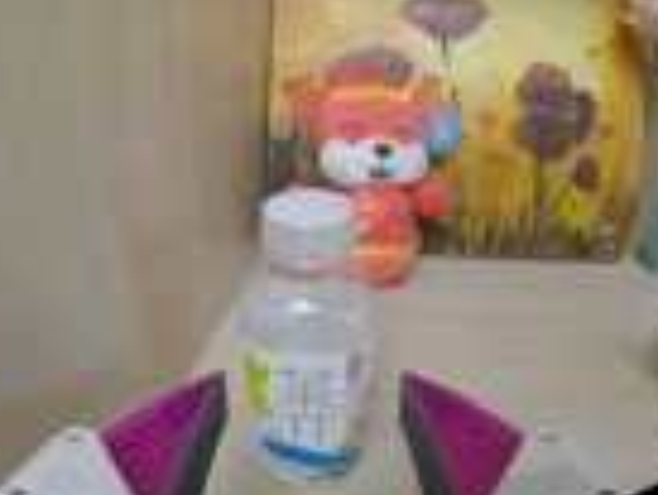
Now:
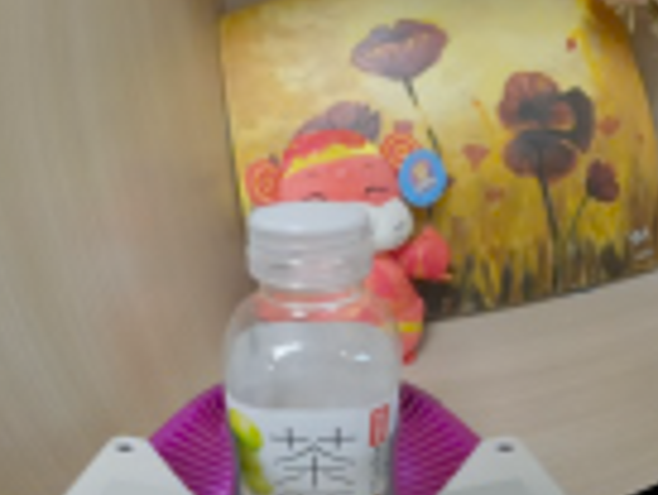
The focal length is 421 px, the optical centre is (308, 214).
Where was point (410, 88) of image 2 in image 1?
[445, 49]
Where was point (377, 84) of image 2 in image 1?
[416, 37]
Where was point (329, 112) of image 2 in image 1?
[367, 51]
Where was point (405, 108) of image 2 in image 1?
[436, 64]
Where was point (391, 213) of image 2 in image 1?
[413, 155]
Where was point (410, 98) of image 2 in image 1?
[443, 58]
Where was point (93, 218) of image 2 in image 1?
[170, 110]
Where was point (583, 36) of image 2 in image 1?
[604, 49]
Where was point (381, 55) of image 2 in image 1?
[426, 13]
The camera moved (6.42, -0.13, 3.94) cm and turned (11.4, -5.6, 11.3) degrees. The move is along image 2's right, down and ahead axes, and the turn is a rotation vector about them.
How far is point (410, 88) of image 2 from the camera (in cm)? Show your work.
In image 1: (445, 49)
Lens distortion: too large to triangulate
Depth: about 42.3 cm
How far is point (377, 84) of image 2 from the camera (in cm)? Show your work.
In image 1: (416, 37)
Lens distortion: too large to triangulate
Depth: about 43.2 cm
